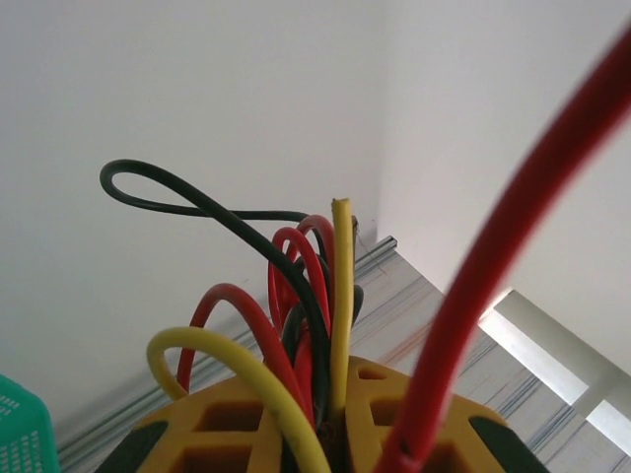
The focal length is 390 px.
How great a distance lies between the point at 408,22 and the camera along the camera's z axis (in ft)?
2.500

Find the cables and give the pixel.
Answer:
(311, 299)

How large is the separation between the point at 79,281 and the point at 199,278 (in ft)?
0.758

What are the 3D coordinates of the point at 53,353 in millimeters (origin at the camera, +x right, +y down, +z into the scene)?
(-489, 226, 720)

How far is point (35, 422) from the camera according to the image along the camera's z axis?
2.053ft

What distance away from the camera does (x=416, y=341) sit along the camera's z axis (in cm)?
91.3

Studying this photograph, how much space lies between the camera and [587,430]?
0.778m

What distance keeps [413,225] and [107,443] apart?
92.2 cm

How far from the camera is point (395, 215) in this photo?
3.748 ft

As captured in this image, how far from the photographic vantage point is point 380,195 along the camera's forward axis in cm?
105.2

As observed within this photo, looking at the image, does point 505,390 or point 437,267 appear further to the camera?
point 437,267

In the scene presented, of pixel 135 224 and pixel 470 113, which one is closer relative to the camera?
pixel 135 224

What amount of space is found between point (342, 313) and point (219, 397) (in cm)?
2.8

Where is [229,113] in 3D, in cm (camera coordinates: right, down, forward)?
(-14.0, -20.4, 65.0)

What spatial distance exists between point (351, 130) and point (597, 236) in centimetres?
54.6

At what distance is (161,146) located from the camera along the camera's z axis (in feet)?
2.013

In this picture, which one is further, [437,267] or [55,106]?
[437,267]

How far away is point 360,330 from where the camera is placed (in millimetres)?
946
